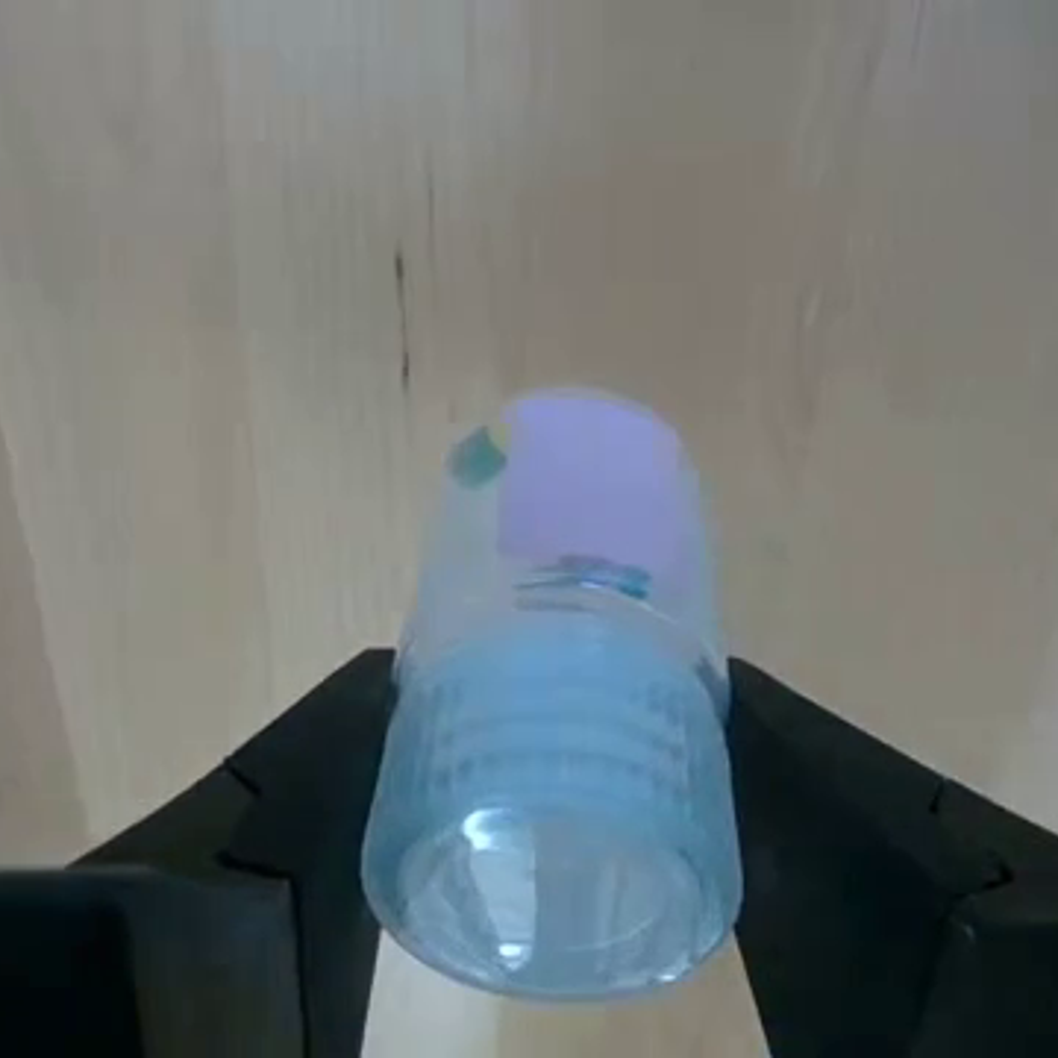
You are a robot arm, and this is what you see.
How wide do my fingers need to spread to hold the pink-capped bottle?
31 mm.
